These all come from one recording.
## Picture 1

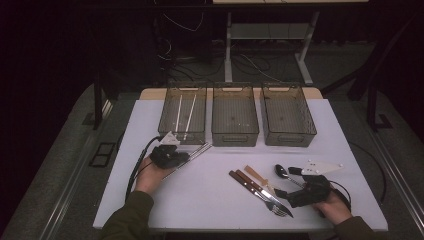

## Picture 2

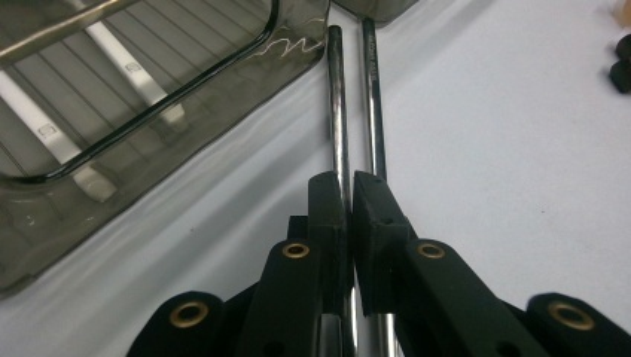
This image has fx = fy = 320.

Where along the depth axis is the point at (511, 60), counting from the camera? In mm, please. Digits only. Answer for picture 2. 155
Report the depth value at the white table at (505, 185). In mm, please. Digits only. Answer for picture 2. 124
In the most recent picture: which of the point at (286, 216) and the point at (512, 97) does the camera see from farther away point at (512, 97)
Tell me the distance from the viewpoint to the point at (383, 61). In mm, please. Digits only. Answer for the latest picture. 148
